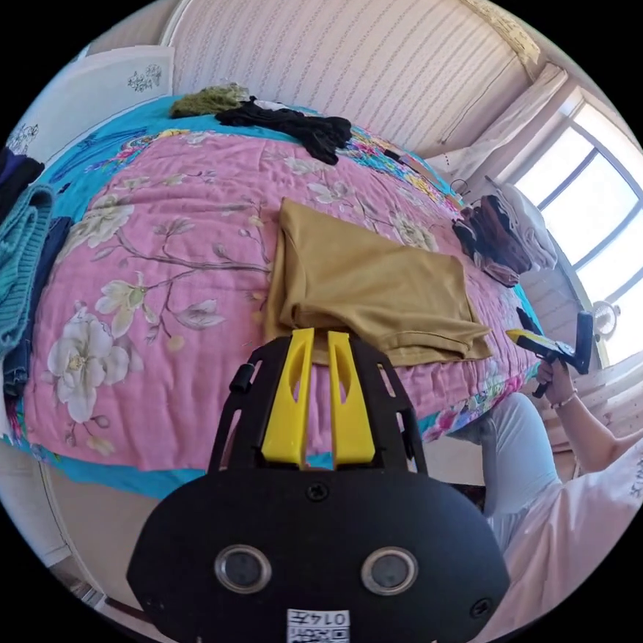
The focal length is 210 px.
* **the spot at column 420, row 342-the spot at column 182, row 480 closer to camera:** The spot at column 182, row 480.
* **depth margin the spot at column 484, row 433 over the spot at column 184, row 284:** 0.212m.
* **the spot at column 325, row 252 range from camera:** 0.311m.
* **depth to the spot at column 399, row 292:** 0.340m.
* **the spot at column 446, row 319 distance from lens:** 0.328m.
